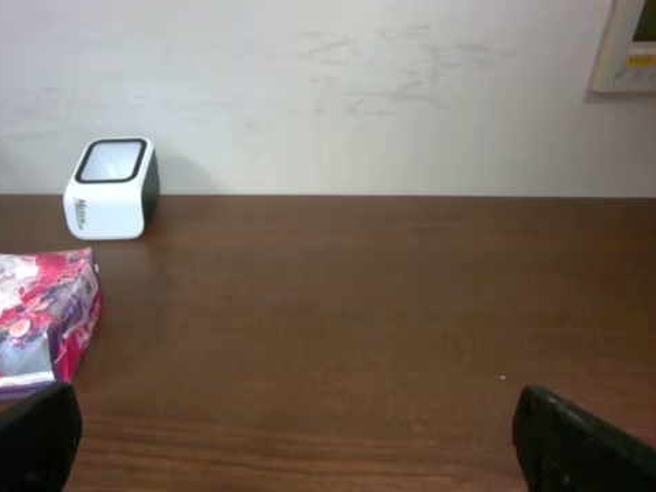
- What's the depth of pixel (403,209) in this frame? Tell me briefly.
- Looks like 0.590m.
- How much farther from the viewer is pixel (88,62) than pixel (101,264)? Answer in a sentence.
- The gap is 0.079m.
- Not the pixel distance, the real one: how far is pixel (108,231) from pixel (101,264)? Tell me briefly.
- 0.055m
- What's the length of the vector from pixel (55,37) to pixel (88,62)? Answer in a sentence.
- That's roughly 0.046m.
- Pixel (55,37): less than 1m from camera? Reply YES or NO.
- YES
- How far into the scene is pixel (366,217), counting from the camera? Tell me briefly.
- Roughly 0.568m from the viewpoint.
